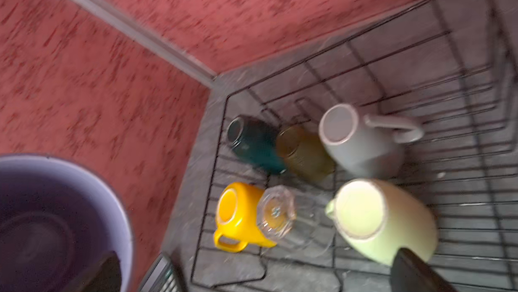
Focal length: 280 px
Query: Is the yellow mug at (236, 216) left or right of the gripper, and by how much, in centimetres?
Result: 2.6 cm to the left
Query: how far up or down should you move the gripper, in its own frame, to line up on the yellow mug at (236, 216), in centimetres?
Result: 23.5 cm down
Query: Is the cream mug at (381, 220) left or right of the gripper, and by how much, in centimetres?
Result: 12.2 cm to the right
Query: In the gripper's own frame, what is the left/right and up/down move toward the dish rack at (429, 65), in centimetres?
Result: 27.0 cm to the right, 5.4 cm down
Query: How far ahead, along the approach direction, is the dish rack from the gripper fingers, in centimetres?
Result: 35.5 cm
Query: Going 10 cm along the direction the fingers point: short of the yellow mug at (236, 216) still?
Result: Yes
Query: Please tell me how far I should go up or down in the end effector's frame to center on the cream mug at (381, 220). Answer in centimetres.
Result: 12.4 cm down
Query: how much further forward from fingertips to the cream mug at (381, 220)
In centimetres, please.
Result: 13.6 cm
